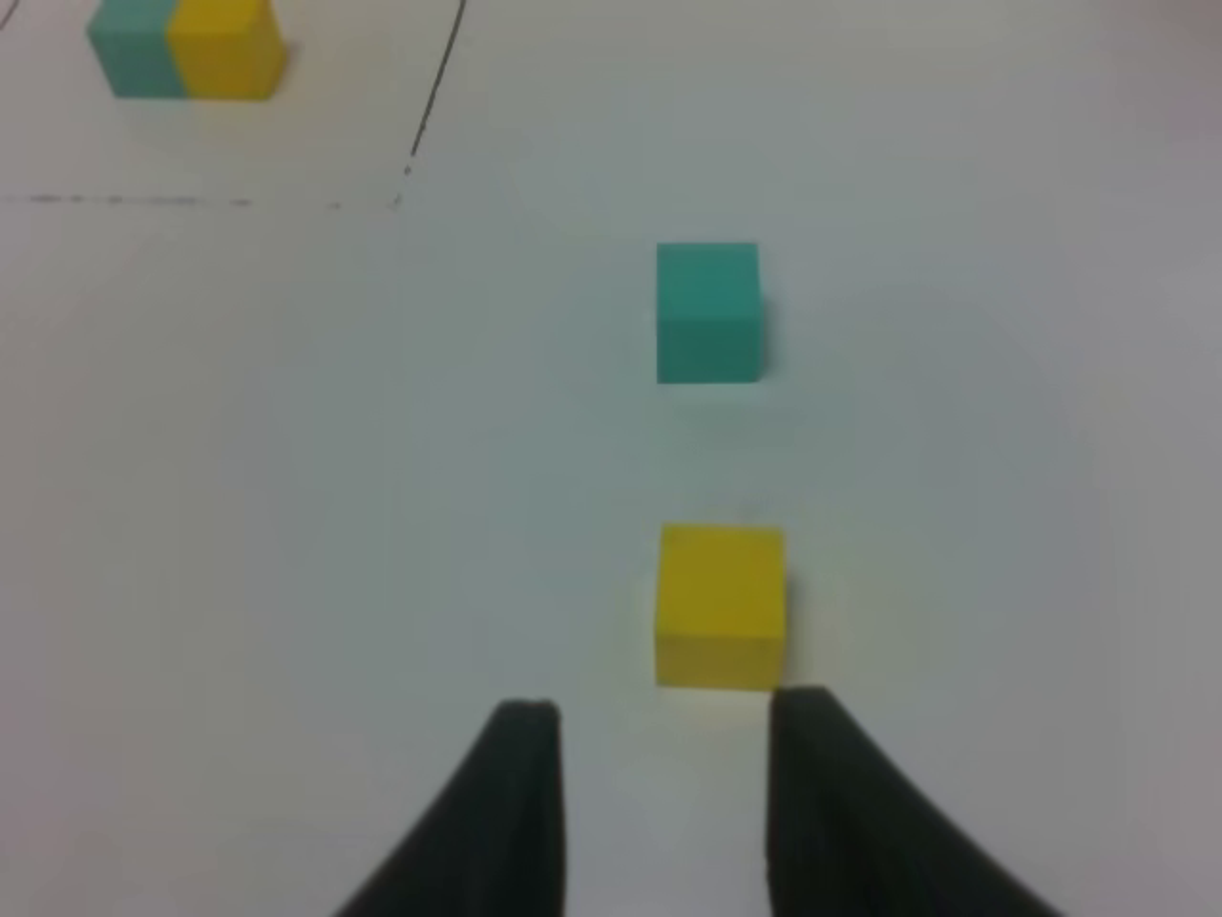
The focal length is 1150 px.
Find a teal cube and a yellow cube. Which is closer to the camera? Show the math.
Teal cube: at (707, 312), depth ~ 41.2 cm
Yellow cube: at (720, 604), depth ~ 34.2 cm
Comparison: 34.2 < 41.2
Answer: yellow cube
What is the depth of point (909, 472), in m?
0.405
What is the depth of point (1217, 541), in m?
0.384
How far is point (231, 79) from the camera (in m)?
0.539
